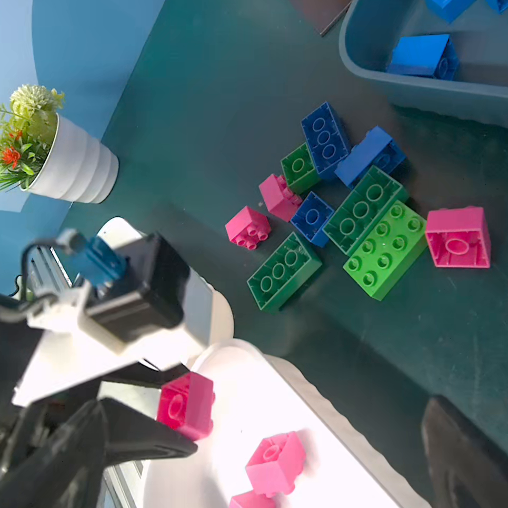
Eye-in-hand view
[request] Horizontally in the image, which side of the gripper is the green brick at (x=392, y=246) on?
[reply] right
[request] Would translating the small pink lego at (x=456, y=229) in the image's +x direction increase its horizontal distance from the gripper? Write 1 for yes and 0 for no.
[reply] 1
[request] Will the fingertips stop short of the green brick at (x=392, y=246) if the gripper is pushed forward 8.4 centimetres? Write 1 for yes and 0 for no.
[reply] 1
